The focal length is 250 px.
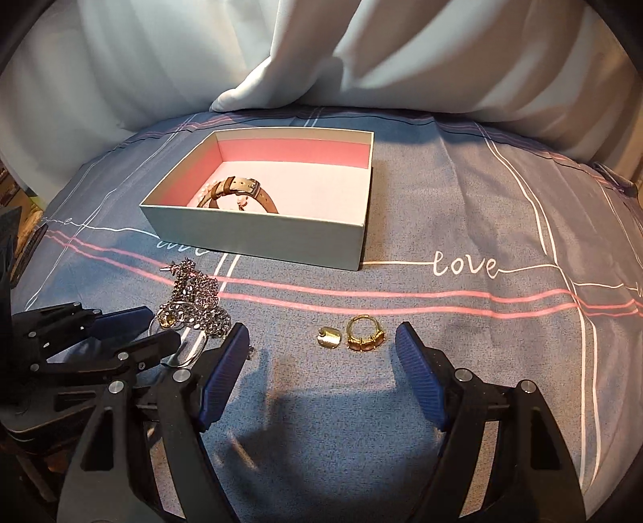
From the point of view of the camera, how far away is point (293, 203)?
0.238 m

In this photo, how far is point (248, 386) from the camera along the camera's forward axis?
13.2 centimetres

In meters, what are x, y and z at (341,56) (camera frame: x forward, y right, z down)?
(0.247, 0.028, -0.272)

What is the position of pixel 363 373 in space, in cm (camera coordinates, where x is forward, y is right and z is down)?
(13.4, 2.5, 6.7)

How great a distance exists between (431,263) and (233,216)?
15.1 cm

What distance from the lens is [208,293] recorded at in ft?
0.589

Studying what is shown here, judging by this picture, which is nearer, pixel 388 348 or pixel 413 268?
pixel 388 348

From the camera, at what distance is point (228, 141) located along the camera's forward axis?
272mm

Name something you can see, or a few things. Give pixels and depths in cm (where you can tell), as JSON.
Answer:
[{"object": "bed sheet", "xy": [463, 209], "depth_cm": 20.8}, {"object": "gold ring", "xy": [364, 335]}]

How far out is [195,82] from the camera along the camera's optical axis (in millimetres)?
378

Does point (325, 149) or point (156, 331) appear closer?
point (156, 331)

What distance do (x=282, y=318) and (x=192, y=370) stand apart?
0.090 meters

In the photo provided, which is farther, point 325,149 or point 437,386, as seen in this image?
point 325,149

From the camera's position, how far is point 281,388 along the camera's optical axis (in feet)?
0.431

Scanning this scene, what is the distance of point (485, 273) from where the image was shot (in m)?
0.164

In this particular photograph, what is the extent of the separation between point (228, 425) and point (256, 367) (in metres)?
0.042

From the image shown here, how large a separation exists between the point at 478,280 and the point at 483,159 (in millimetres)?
217

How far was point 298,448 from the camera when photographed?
10.6 centimetres
